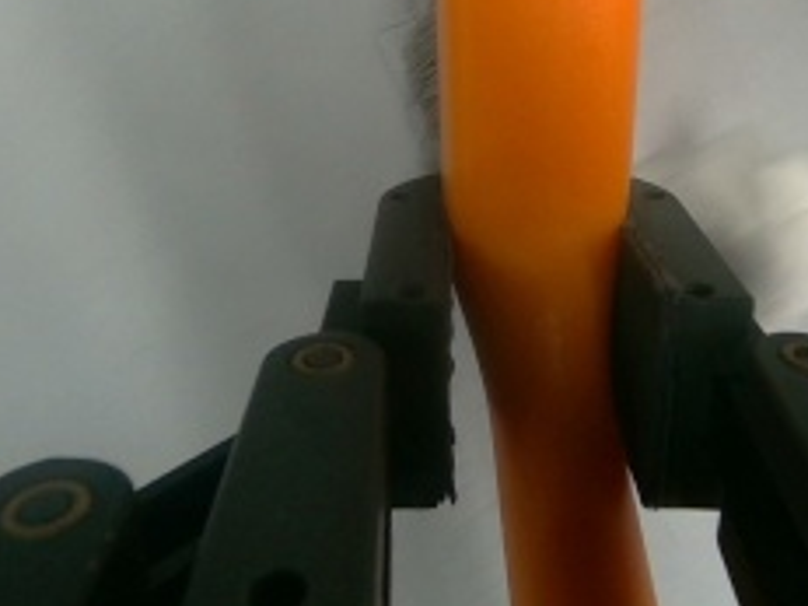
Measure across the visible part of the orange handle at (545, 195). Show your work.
Real span ≈ 2.1 cm
Edges: (449, 196), (624, 195)
Apparent span = √((624 - 449)² + (196 - 195)²) = 175 px
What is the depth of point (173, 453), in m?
0.17
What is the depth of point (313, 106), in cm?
15.4
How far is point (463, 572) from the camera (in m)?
0.17
